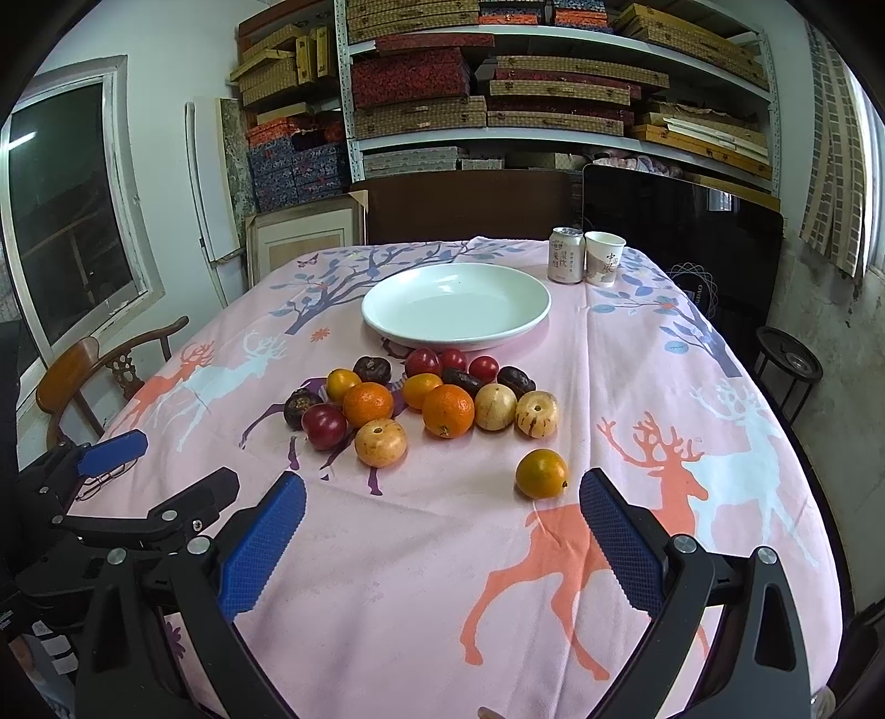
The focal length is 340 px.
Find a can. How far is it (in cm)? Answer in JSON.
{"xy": [567, 240], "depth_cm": 50.7}
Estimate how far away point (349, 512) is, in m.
0.238
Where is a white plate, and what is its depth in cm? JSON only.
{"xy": [462, 305], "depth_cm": 49.0}
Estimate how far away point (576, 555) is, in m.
0.196
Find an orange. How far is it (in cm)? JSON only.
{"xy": [449, 410], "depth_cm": 27.6}
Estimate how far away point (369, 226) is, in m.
1.310
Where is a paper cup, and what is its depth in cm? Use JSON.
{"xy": [603, 245], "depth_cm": 48.1}
